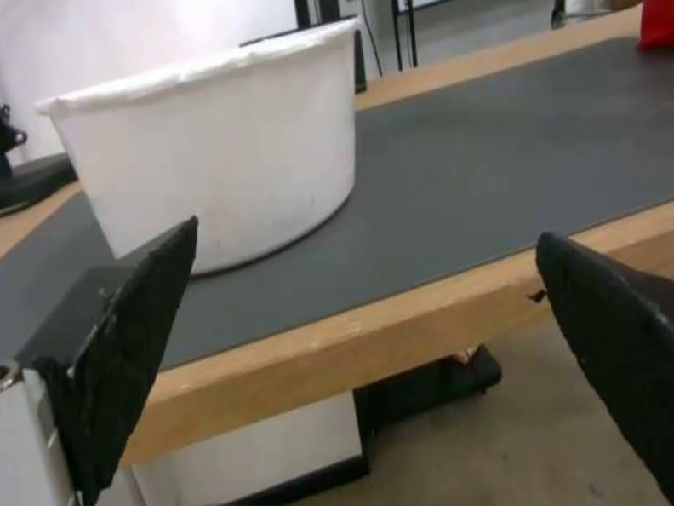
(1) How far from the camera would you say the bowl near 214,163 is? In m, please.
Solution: 0.24 m
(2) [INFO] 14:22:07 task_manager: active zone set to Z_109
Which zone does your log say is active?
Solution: Z_109
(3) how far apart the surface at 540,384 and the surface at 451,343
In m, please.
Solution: 1.19 m
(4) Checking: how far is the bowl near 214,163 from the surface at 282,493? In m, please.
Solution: 1.01 m
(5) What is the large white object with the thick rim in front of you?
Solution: A tub-like container
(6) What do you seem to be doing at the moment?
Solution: I seem to be moving my open gripper near the items on a table.
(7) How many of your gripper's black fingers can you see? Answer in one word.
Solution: Two
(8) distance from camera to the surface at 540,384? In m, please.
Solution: 1.24 m
